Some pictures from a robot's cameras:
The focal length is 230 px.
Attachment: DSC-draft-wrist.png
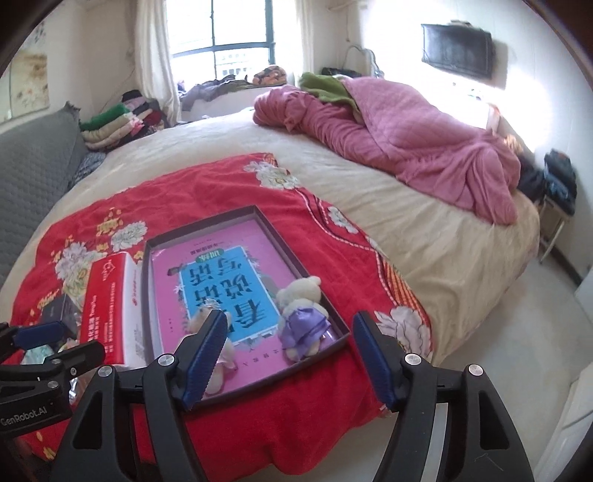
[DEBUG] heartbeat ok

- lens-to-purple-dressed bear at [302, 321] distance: 224 millimeters
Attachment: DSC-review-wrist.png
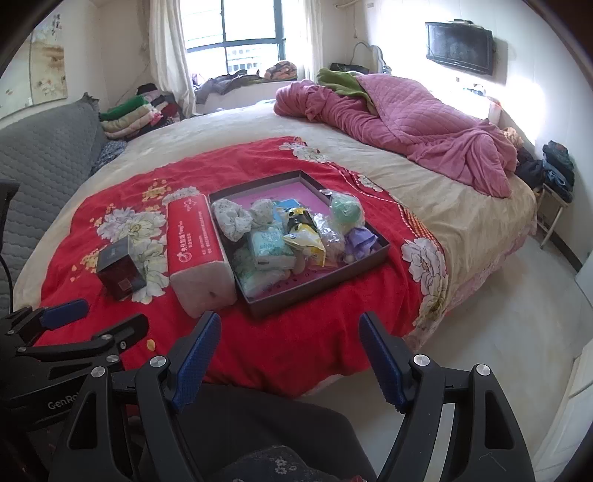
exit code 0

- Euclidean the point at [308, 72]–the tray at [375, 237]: 3162 millimeters
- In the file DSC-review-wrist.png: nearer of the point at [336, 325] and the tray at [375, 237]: The point at [336, 325]
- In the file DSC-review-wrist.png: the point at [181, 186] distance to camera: 575 millimeters
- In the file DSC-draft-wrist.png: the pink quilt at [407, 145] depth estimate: 574 millimeters
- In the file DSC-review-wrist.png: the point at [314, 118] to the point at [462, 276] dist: 982 millimeters
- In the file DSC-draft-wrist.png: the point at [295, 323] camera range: 228 millimeters
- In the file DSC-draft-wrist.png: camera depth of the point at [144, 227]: 447 millimeters
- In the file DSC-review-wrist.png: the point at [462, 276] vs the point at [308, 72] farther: The point at [308, 72]
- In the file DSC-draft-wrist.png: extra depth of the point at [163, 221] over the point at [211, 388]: 258 millimeters
